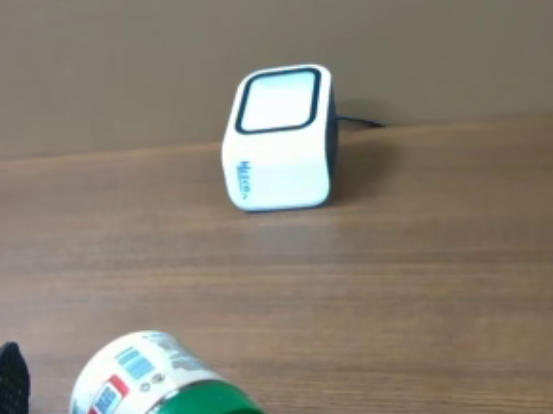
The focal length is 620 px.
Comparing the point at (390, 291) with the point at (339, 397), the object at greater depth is the point at (390, 291).
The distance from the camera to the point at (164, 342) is 308 millimetres.
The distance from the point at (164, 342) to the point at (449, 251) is 210 millimetres.
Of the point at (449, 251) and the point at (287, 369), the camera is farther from the point at (449, 251).
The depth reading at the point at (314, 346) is 374 millimetres.
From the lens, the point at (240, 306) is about 424 millimetres away.
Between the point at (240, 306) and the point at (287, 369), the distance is 74 millimetres.
